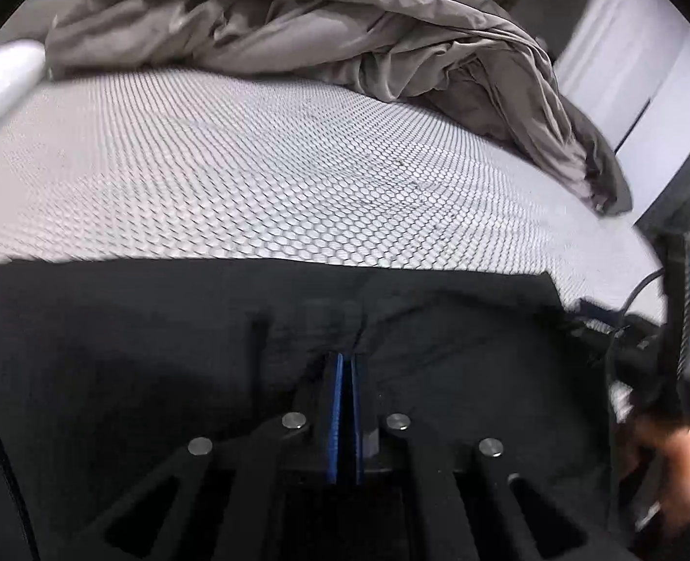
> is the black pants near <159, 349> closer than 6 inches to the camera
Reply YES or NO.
YES
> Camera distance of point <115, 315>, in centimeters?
11.8 centimeters
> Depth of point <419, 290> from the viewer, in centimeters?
18.3 centimeters
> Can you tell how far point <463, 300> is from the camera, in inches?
7.4 inches
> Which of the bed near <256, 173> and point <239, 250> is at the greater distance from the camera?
the bed near <256, 173>
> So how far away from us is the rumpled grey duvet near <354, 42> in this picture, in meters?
0.349 meters
